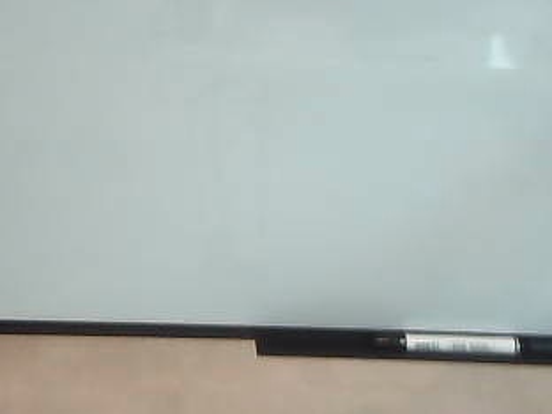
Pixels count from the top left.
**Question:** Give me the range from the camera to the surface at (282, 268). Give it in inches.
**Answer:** 28.2 in.

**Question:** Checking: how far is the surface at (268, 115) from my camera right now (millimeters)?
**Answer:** 637 mm.

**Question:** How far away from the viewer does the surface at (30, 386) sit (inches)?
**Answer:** 63.9 in.

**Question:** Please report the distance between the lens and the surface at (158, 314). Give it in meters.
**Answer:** 0.733 m.

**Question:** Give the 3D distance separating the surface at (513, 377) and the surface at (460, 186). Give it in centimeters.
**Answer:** 117.2 cm.

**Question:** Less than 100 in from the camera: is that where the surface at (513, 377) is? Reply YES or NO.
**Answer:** YES.

